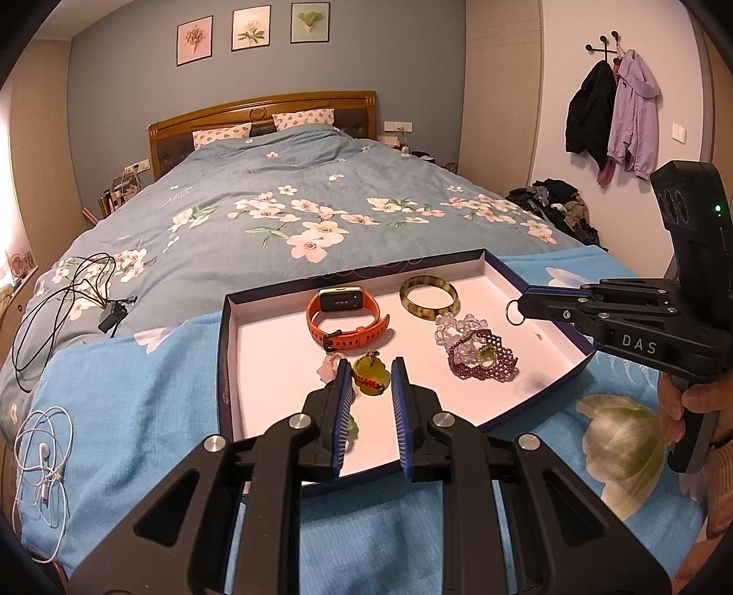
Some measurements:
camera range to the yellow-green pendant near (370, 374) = 12.4 cm.
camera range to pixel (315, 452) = 7.0 cm.
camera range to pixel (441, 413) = 8.1 cm.
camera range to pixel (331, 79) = 168.4 cm.
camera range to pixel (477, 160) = 216.3 cm.
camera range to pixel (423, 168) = 117.3 cm.
